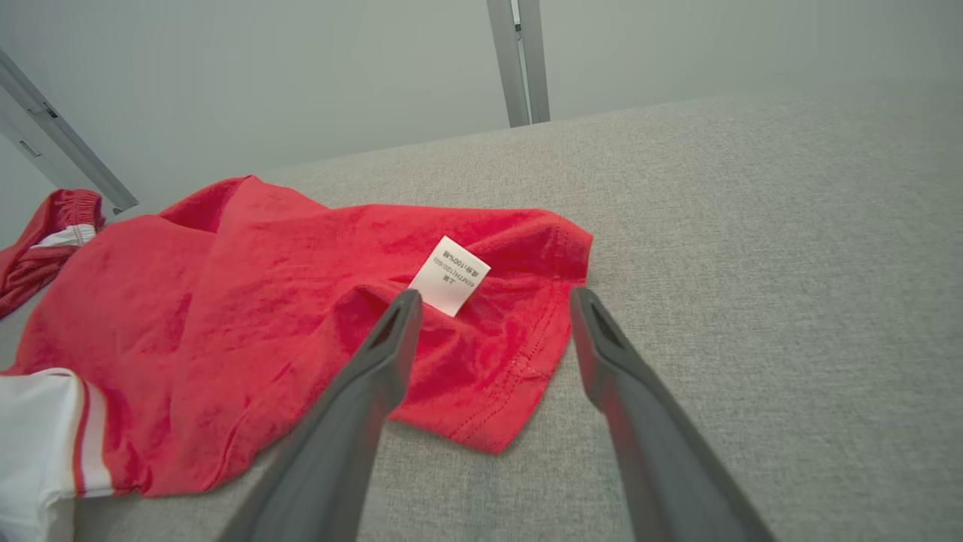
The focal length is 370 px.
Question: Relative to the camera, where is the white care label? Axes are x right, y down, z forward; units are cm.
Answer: [-1.3, 0.1, 16.8]

